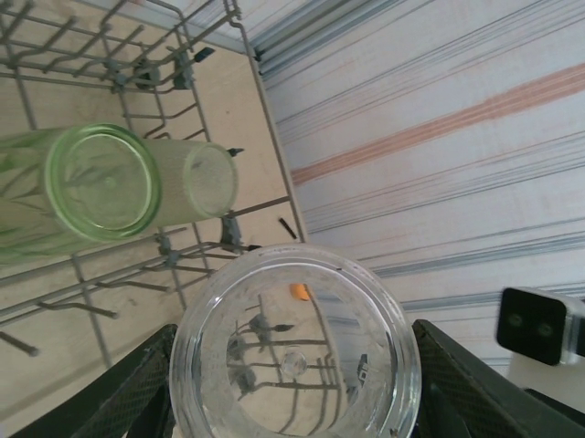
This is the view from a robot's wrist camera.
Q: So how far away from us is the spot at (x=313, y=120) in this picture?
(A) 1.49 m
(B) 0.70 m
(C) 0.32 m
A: B
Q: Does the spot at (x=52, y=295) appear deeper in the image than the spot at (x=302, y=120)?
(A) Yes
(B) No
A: B
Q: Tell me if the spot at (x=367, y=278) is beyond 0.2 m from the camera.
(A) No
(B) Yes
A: A
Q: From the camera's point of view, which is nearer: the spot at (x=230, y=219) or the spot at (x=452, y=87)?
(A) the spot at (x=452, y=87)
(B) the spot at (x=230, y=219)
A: B
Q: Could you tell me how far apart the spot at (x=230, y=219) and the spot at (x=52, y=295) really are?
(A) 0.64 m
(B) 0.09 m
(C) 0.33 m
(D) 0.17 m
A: D
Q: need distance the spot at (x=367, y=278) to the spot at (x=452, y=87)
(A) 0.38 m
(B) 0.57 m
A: B
